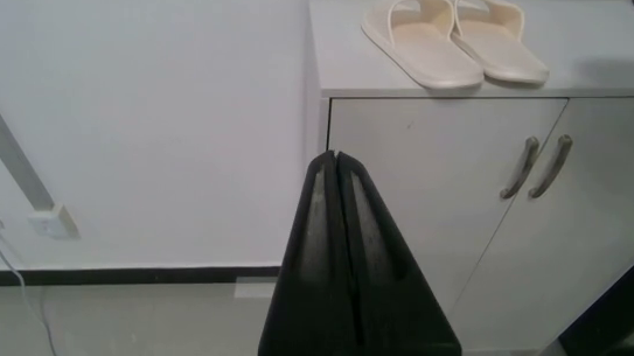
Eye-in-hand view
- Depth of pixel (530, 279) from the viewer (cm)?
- 67.9 centimeters
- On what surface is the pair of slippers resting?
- The slippers are resting on the white top of a cabinet.
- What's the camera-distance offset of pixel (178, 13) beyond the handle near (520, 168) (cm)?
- 11.8 centimeters
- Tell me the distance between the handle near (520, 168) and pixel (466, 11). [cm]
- 21.4 centimeters
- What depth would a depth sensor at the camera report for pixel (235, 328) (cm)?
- 102.1 centimeters
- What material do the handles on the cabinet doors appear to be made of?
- The handles appear to be made of metal.
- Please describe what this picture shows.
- The picture shows a black two-fingered gripper in front of a white cabinet with two curved handles and a pair of cream-coloured slippers on top, beside a white wall with a dark baseboard and an electrical fixture with a cable.
